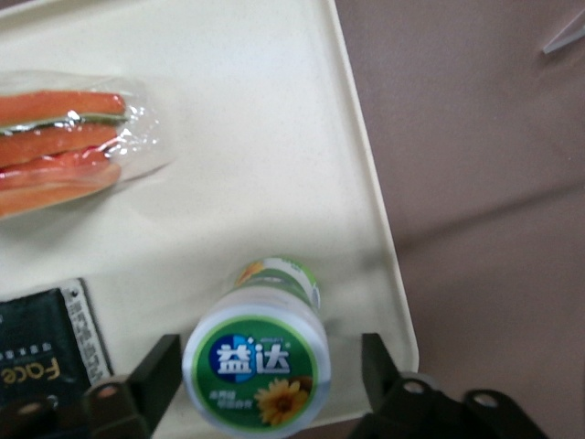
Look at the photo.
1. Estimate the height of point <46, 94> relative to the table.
47 millimeters
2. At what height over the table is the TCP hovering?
56 millimeters
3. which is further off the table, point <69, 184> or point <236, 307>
point <236, 307>
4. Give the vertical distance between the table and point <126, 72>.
0 millimeters
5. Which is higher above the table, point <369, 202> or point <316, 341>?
point <316, 341>
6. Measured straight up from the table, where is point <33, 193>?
53 millimeters
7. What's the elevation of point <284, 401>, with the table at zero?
86 millimeters
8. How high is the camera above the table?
203 millimeters
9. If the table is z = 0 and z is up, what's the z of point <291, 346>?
86 millimeters
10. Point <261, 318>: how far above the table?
86 millimeters
